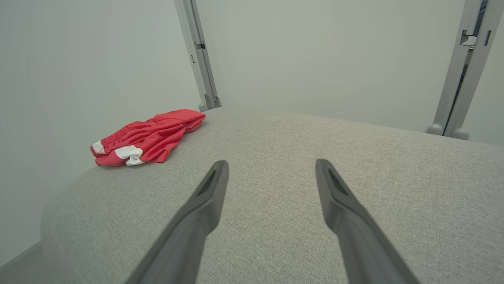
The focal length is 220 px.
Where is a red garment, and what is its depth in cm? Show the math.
Position in the image: (144, 142)
Endpoints: (96, 158), (200, 125)
Span in the image = √((200 − 96)² + (158 − 125)²) = 109 px
Real span ≈ 23.1 cm
Distance from the camera = focal length × real span / span in the image = 220 × 23.1 / 109 = 46.6 cm
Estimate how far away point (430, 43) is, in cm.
59.2
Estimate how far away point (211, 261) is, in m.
0.236
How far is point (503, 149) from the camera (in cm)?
33.8
